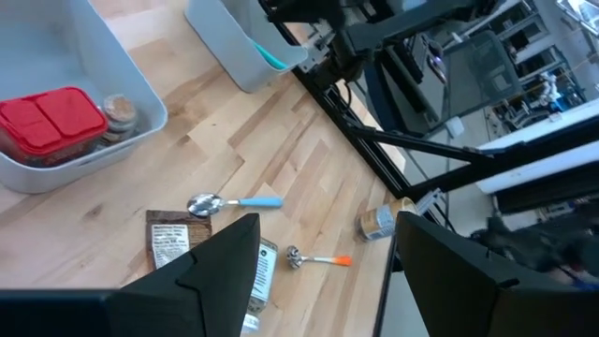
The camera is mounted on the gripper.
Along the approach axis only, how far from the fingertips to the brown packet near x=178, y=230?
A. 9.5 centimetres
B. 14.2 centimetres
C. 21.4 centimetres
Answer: C.
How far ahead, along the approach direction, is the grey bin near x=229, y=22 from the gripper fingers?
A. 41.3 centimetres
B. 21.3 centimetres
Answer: A.
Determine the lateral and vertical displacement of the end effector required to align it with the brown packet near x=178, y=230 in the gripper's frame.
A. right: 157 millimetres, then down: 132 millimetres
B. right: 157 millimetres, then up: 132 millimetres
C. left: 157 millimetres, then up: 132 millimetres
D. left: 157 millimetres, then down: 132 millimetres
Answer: D.
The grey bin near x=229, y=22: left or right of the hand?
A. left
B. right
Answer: A.
